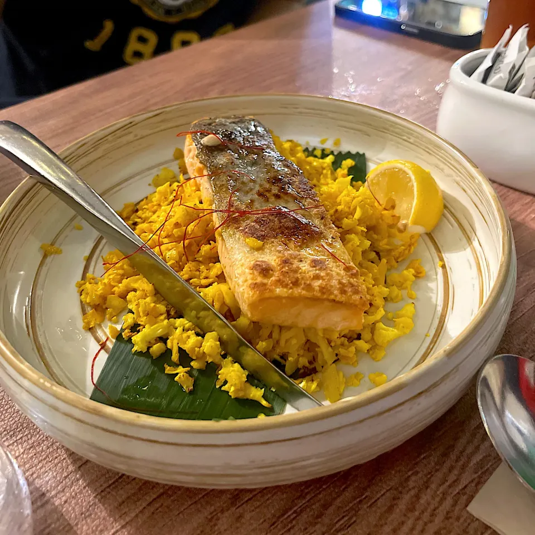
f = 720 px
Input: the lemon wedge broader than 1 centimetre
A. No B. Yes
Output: B
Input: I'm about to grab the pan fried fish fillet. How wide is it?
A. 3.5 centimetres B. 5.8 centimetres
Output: B
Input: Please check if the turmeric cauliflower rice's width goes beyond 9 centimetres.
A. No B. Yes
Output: B
